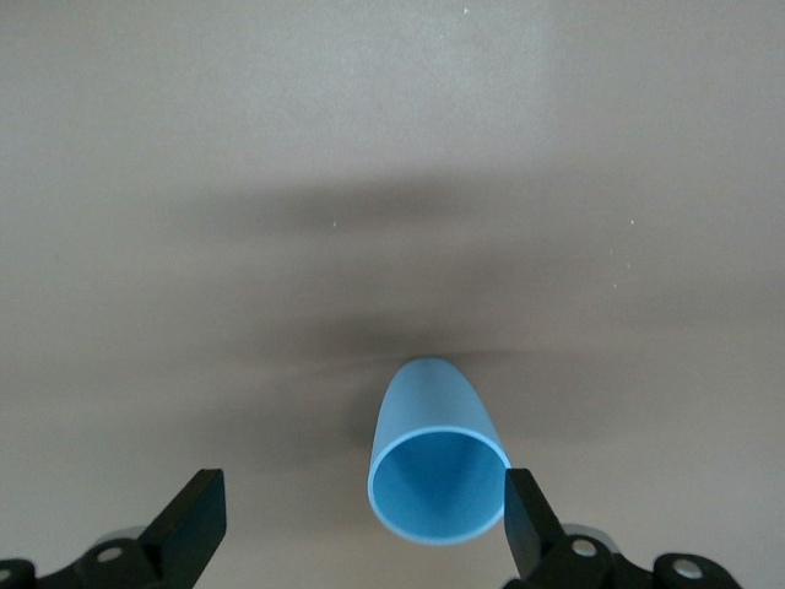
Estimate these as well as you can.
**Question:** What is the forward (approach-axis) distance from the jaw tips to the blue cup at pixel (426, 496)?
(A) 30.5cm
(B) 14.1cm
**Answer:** (B) 14.1cm

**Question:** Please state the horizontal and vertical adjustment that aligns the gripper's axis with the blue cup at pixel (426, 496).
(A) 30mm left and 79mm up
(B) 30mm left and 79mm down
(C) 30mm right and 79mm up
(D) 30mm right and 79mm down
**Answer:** (D) 30mm right and 79mm down

